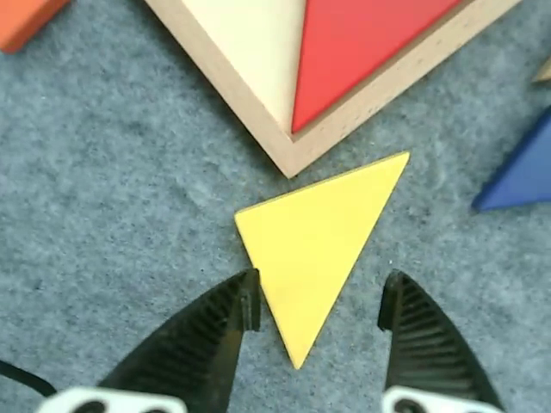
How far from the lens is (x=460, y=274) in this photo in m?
0.15

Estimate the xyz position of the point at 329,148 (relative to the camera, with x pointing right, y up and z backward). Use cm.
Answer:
(1.6, 2.1, -13.9)

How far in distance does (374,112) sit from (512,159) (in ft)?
0.17

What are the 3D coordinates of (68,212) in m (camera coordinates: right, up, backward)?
(-0.086, -0.002, -0.154)

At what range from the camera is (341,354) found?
0.530ft

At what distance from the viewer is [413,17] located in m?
0.13

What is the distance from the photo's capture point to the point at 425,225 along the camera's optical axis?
151mm

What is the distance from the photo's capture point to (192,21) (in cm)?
13.5

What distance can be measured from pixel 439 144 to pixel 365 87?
0.04m

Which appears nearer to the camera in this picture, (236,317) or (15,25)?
(236,317)

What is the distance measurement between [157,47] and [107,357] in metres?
0.13

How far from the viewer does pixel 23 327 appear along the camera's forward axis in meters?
0.16

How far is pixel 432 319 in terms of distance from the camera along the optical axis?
9.9 centimetres

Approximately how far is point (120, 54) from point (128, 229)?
67mm

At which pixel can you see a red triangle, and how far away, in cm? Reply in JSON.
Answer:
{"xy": [361, 43], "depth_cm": 13.1}

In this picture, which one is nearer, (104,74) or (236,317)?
(236,317)

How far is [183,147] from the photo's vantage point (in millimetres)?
150

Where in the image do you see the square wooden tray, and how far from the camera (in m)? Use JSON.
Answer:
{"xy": [344, 129], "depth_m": 0.137}

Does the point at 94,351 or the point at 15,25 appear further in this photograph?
the point at 94,351
